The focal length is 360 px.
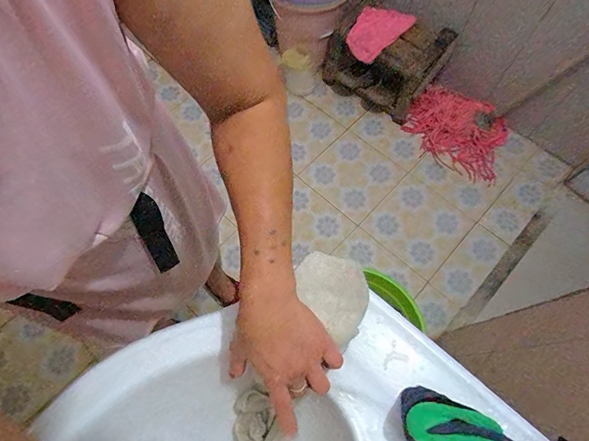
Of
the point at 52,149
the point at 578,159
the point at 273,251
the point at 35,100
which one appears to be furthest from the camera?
the point at 578,159

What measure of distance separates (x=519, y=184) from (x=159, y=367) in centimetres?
133.5

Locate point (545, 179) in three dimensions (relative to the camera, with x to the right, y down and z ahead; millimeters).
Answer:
(875, -145, 1273)

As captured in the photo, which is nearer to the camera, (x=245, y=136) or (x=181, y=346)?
(x=245, y=136)

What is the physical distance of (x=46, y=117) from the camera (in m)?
0.21

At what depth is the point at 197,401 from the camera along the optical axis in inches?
16.73

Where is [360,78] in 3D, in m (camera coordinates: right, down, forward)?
(0.261, -0.566, 1.448)

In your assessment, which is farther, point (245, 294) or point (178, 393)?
point (178, 393)

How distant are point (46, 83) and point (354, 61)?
1.41 m

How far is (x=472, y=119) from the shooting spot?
134.7 cm

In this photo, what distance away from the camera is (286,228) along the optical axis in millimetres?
343

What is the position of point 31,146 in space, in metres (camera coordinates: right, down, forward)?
(-0.158, -0.044, 0.219)

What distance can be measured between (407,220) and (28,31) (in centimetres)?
124.2

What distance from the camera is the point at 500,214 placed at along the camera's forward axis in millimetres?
1287

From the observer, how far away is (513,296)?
114.5 cm

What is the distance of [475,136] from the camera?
134.5 centimetres

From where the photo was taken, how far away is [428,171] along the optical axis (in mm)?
1350

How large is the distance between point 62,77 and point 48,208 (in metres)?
0.10

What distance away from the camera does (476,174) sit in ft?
4.37

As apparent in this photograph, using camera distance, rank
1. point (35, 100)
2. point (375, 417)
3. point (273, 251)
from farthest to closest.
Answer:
point (375, 417), point (273, 251), point (35, 100)

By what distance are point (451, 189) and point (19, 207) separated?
4.352 ft

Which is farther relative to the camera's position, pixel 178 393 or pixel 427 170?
pixel 427 170

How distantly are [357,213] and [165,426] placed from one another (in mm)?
319
